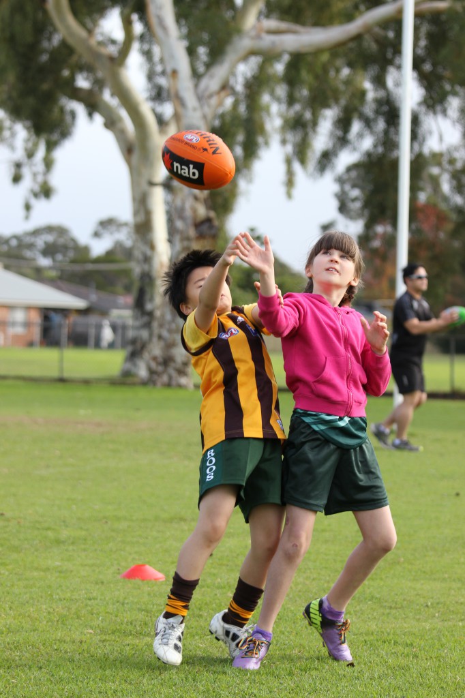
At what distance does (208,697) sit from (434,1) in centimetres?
3653

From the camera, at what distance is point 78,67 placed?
47250mm

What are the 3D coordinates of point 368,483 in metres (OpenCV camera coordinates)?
(0.57, 0.56, 7.20)

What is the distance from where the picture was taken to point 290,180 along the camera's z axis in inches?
1950

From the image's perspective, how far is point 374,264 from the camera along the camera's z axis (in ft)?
229

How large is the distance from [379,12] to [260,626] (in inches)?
1310

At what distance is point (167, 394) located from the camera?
37781mm

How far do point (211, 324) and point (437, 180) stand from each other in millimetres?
37393

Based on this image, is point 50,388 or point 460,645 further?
point 50,388

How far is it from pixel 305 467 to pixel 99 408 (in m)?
23.9

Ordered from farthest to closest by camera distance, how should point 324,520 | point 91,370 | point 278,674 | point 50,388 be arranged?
1. point 91,370
2. point 50,388
3. point 324,520
4. point 278,674

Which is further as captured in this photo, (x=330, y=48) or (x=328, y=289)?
(x=330, y=48)

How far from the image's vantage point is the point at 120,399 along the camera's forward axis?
35062 millimetres

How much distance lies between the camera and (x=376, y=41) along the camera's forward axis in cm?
4409

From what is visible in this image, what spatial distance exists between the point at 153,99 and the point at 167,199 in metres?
3.15

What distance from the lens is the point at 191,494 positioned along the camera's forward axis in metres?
15.0

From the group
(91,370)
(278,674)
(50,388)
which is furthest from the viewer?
(91,370)

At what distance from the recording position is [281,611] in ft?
28.5

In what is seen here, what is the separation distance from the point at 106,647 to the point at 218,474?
0.96 metres

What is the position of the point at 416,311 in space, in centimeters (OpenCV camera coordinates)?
(215, -43, 2011)

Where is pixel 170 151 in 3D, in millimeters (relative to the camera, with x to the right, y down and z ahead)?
(-303, -968, 8430)

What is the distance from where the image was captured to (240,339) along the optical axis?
7488 mm
